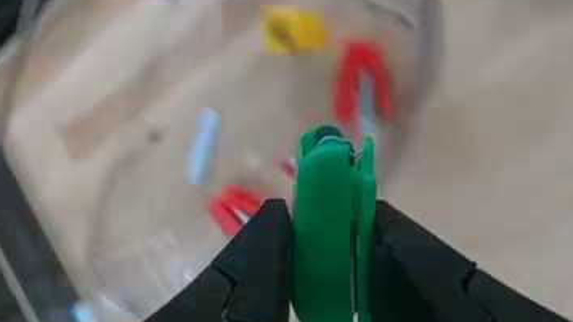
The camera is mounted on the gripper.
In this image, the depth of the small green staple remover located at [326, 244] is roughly 0.093 metres.
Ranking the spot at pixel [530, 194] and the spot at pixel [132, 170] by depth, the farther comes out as the spot at pixel [132, 170].
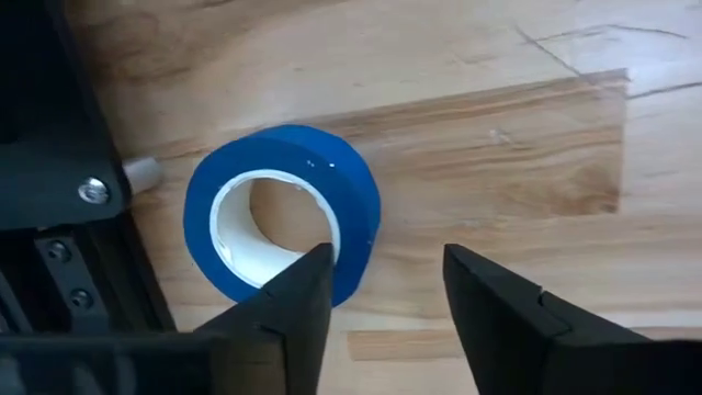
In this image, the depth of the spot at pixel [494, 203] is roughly 0.121 metres.
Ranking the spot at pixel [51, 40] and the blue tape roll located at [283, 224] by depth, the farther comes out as the blue tape roll located at [283, 224].
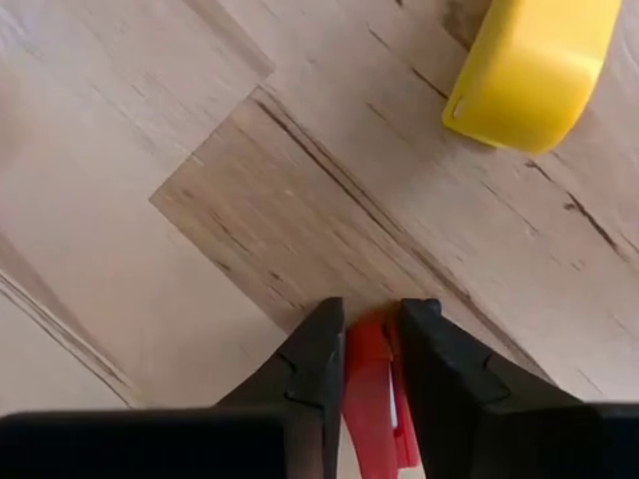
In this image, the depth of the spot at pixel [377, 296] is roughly 0.110 metres.
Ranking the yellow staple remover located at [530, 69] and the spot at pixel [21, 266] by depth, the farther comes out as the spot at pixel [21, 266].
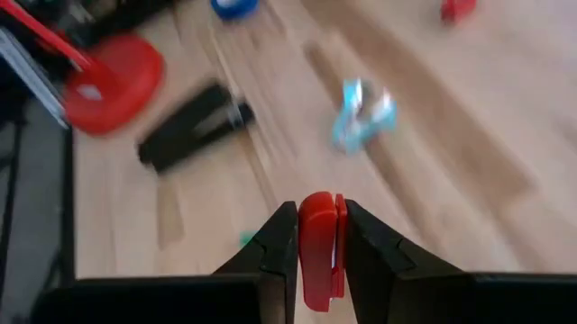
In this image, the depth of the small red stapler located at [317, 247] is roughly 0.097 metres.
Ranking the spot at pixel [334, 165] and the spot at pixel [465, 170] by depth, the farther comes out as the spot at pixel [334, 165].
